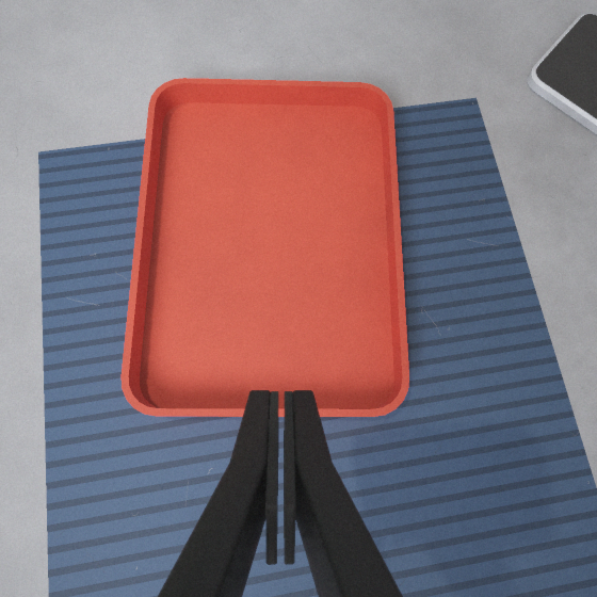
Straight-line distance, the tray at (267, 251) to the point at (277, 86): 0.092 m.
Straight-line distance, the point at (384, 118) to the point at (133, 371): 0.188 m.
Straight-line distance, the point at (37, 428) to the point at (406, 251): 0.205 m.
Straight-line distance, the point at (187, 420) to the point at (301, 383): 0.058 m.
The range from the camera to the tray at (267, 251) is 0.238 m.
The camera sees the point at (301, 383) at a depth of 0.221 m.
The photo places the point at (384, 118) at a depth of 0.251 m.
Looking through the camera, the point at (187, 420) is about 0.218 m away.
